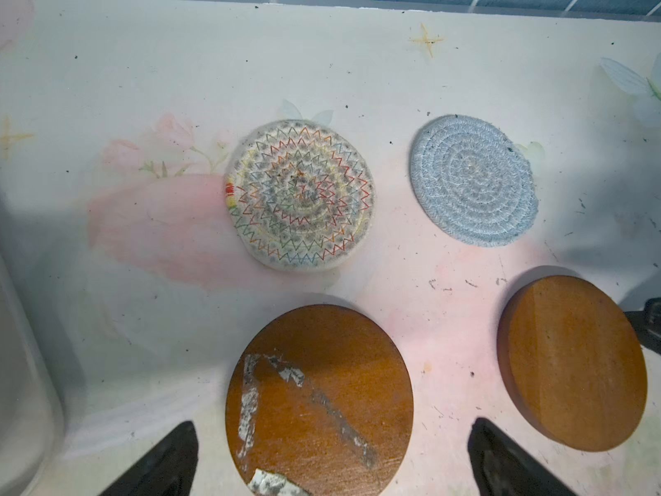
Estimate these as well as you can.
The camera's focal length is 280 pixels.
From the brown disc coaster at [319, 399] to the white woven coaster at [300, 195] it is twelve centimetres.
The brown disc coaster at [319, 399] is at a depth of sixteen centimetres.
Seen from the camera, the white woven coaster at [300, 195] lies at a depth of twenty centimetres.
From the lens, the spot at pixel [303, 125] is about twenty-one centimetres away.
The actual distance between the spot at pixel [362, 271] and the spot at pixel [331, 227] is close to four centimetres.
